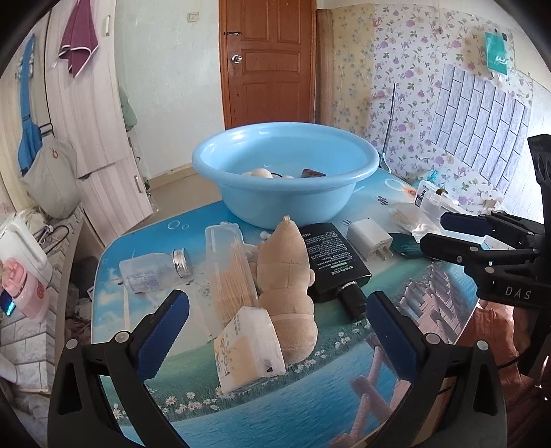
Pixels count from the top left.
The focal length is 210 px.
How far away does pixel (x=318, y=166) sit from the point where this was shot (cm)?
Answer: Measured from the camera, pixel (x=318, y=166) is 35.6 cm away.
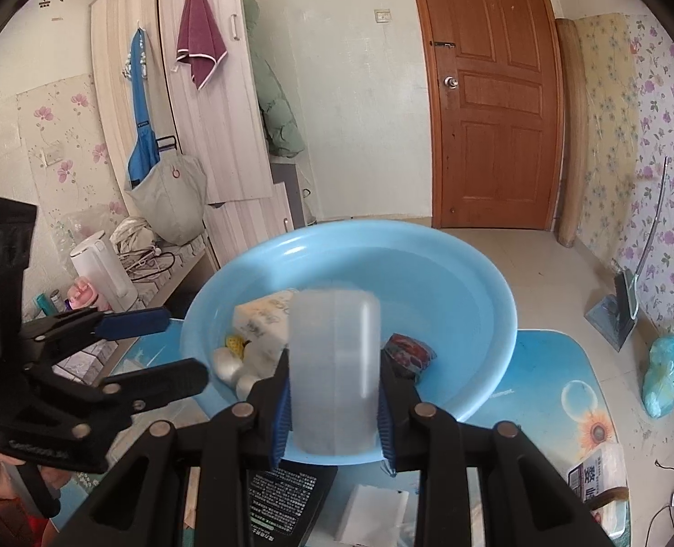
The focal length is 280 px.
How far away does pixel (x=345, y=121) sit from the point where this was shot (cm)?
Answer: Measured from the camera, pixel (x=345, y=121) is 132.7 cm away.
